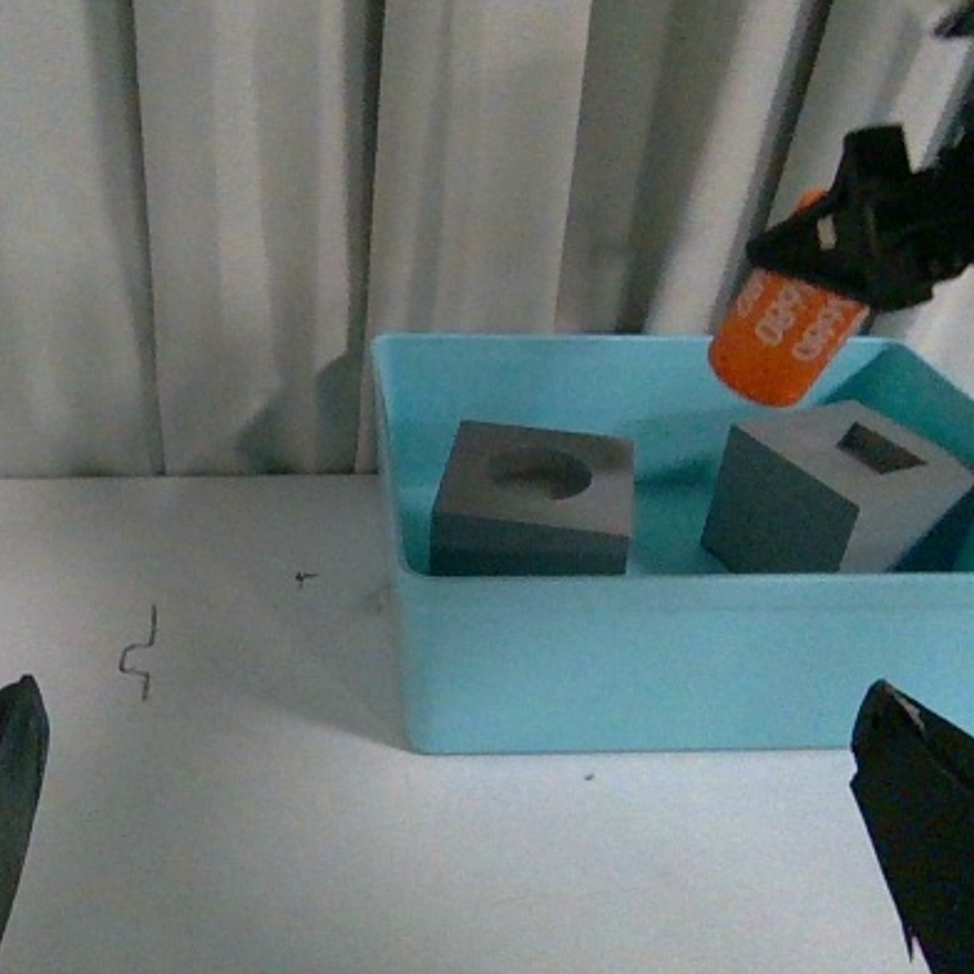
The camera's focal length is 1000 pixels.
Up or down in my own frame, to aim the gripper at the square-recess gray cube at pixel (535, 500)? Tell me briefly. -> Move down.
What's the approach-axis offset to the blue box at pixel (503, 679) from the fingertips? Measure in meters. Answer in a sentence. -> In the gripper's forward direction, the gap from the tips to the blue box at pixel (503, 679) measures 0.235 metres.
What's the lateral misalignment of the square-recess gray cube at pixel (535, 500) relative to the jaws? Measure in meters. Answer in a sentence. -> Compared with the fingertips, the square-recess gray cube at pixel (535, 500) sits off to the side by 0.079 metres to the right.
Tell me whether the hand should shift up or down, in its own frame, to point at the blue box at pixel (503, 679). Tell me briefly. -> Move down.
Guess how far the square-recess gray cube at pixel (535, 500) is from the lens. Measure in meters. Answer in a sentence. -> The camera is separated from the square-recess gray cube at pixel (535, 500) by 0.442 metres.
